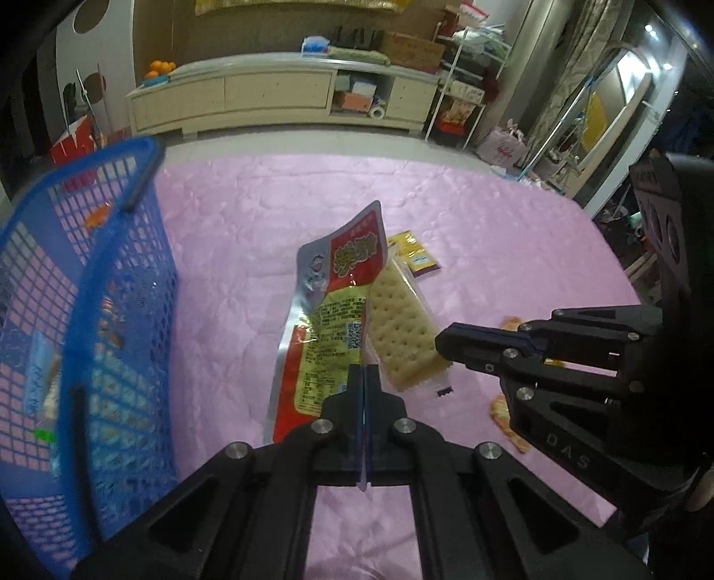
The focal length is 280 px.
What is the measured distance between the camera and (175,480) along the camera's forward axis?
0.12 metres

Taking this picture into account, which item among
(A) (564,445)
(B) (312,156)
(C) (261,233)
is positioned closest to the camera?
(A) (564,445)

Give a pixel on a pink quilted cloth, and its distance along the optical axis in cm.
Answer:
(468, 232), 31.7 cm

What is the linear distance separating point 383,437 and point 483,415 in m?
0.17

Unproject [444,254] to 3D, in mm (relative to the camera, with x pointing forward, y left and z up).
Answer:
(285, -90, 48)

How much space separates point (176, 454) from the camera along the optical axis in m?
0.13

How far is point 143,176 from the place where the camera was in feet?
0.33

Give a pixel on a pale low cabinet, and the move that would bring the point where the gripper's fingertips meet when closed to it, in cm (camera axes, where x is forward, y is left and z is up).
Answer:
(276, 96), offset (90.2, 41.6, 103.5)

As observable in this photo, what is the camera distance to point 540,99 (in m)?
1.14

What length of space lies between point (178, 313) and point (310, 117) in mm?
1396

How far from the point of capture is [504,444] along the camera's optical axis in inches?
7.22

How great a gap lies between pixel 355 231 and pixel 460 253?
0.636 ft

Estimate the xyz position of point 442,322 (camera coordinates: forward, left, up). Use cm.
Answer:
(23.8, -7.3, -2.1)

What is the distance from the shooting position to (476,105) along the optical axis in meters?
1.22

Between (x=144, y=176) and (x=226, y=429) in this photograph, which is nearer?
(x=144, y=176)

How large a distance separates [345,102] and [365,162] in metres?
1.17

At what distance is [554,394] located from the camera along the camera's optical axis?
7.1 cm

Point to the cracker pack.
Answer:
(401, 334)

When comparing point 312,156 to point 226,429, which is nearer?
point 226,429

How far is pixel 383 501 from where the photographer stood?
14.9 cm

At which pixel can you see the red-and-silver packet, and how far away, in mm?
(332, 312), 129 mm
